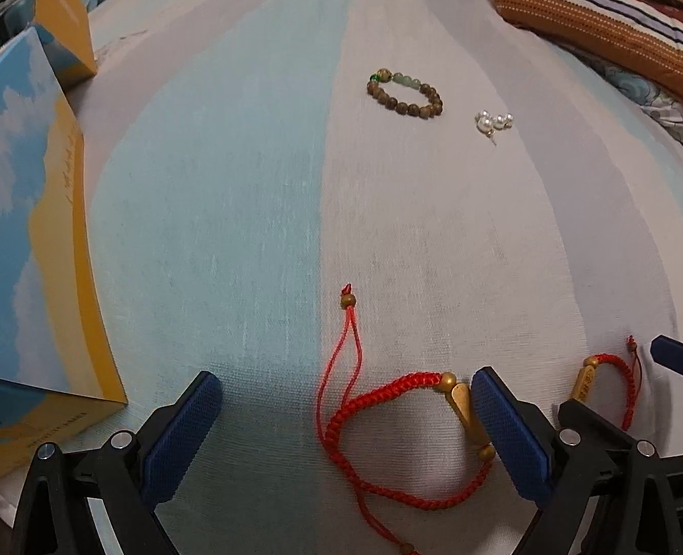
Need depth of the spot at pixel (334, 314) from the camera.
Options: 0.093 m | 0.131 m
0.131 m
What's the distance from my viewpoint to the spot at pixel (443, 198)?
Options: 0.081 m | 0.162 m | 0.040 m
0.162 m
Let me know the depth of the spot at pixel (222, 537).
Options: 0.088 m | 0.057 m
0.088 m
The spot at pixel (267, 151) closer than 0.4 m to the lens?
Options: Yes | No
Yes
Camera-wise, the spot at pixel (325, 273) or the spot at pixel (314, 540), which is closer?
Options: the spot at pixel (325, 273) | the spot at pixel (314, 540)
the spot at pixel (314, 540)
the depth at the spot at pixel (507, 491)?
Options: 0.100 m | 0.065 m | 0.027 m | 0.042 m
0.100 m
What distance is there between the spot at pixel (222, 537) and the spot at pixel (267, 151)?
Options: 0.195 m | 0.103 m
0.195 m
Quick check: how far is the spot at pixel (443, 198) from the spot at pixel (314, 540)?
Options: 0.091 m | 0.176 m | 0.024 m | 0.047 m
0.176 m
